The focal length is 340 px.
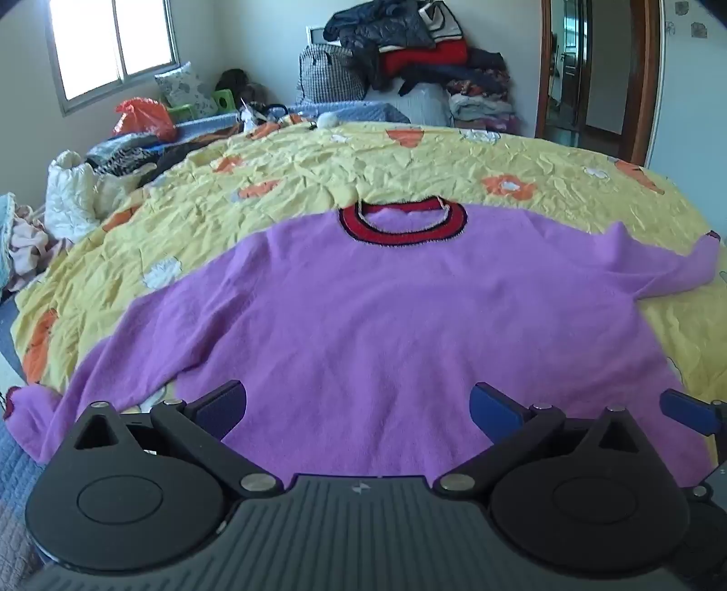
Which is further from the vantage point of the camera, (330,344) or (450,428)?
(330,344)

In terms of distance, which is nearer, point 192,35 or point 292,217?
point 292,217

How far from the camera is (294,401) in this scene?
0.845 ft

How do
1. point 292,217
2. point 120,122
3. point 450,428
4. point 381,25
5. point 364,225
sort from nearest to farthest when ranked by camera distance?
point 450,428
point 364,225
point 292,217
point 120,122
point 381,25

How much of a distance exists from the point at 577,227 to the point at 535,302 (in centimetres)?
20.6

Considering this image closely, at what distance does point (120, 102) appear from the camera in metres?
1.619

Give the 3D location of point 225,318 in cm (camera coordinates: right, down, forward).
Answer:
(-13.6, 1.4, 32.7)

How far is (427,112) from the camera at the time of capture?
1.801m

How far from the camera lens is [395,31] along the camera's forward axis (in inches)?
60.16

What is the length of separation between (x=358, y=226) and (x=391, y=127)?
0.539 meters

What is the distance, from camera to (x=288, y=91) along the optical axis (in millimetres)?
2529

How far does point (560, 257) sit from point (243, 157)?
2.235ft

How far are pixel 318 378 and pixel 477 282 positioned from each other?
18.8 cm

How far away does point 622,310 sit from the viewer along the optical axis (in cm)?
28.0

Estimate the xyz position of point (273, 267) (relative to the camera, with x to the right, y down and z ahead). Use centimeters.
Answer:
(-9.9, -4.4, 38.6)

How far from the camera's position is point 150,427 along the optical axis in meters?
0.080

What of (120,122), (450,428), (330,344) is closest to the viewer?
(450,428)

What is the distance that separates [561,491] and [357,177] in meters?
0.571

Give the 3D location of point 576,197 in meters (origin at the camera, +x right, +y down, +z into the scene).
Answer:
(0.377, -0.185, 0.477)

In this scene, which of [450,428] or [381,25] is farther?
[381,25]

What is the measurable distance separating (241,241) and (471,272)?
0.959 feet

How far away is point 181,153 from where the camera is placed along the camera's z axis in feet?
2.558

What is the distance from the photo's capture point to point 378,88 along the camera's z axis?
1.821 m
